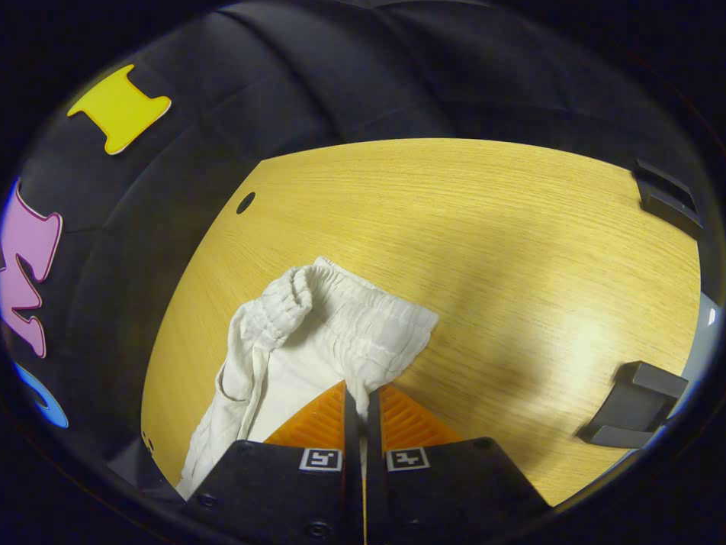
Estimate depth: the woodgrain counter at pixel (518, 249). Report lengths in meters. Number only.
0.132
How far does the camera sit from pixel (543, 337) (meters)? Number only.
0.102
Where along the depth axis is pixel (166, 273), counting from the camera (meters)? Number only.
0.450
